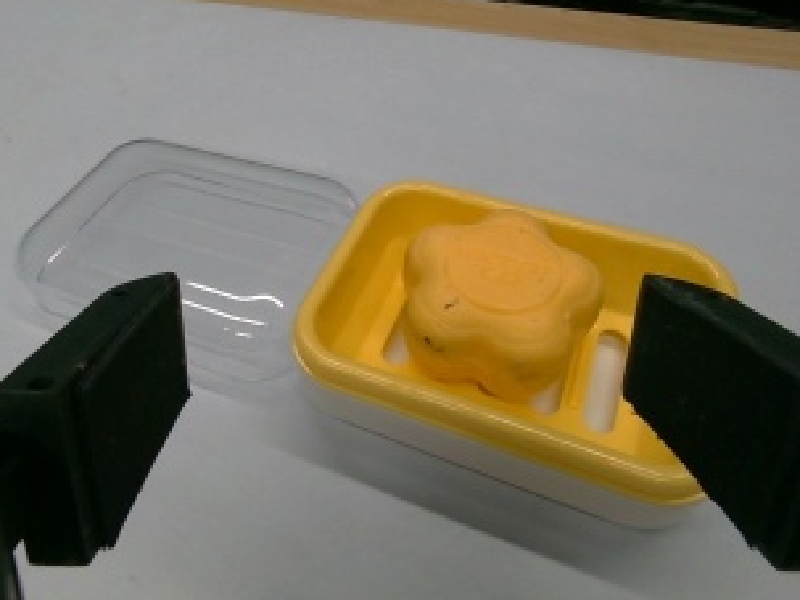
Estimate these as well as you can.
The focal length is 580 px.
Query: Teleop here, how wide is the orange flower-shaped soap so I can set the jaws (cm)?
Result: About 5.9 cm.
Query: Compute the depth of the yellow soap dish at (x=579, y=453) in camera coordinates. Report lengths in cm.
Result: About 15.0 cm.
Query: What distance separates the lid at (x=231, y=223) from the camera (cm)?
Result: About 26.5 cm.
